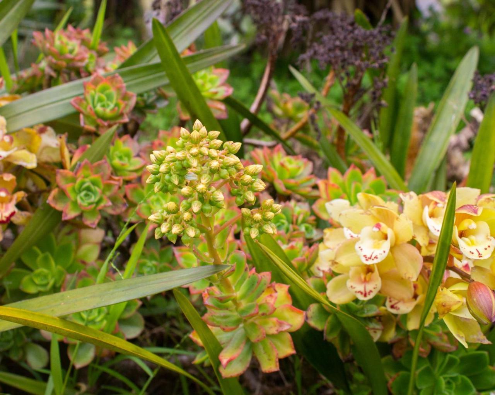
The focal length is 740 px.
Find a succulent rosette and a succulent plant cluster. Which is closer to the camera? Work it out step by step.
Succulent rosette: pixel (251, 319), depth ~ 76.9 cm
Succulent plant cluster: pixel (204, 184), depth ~ 64.5 cm
Compare the depths: 64.5 < 76.9
Answer: succulent plant cluster
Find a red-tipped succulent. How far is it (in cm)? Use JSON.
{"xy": [87, 192], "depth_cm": 86.4}
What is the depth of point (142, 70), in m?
0.96
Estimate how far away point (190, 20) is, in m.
1.00
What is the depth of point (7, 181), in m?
0.85
